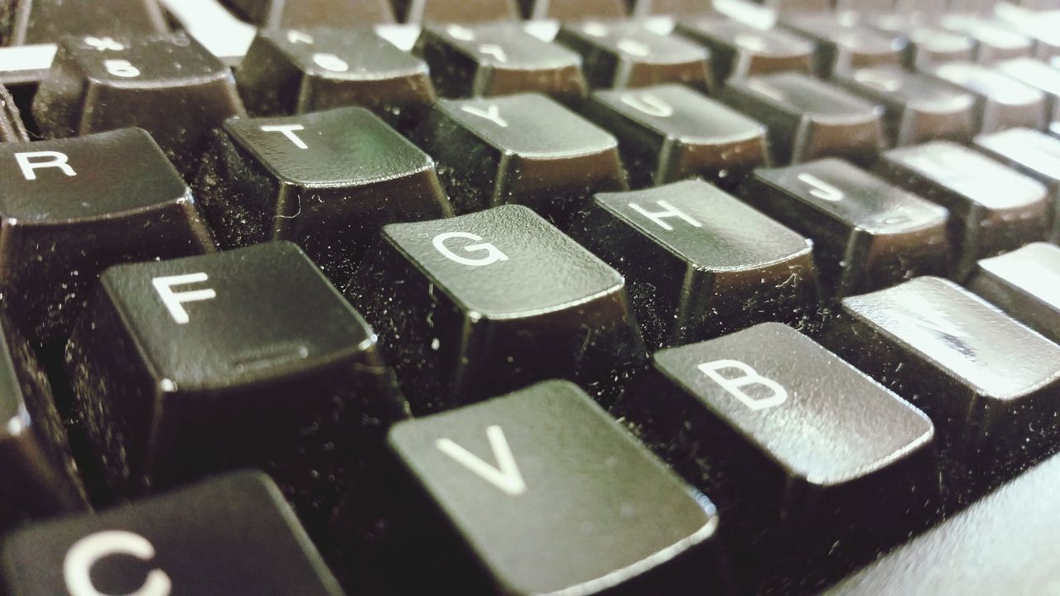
* **farthest of the point at (954, 331) and the key cap at (231, 373):** The point at (954, 331).
* **distance the point at (127, 388) to the key cap at (231, 373):** 0.6 cm.
* **camera proximity the point at (127, 388) vs the point at (378, 166):** The point at (127, 388).
* **the point at (79, 191) distance from lens:** 8.8 cm.
* **measured distance the point at (378, 166) to the point at (79, 191):** 2.1 cm.
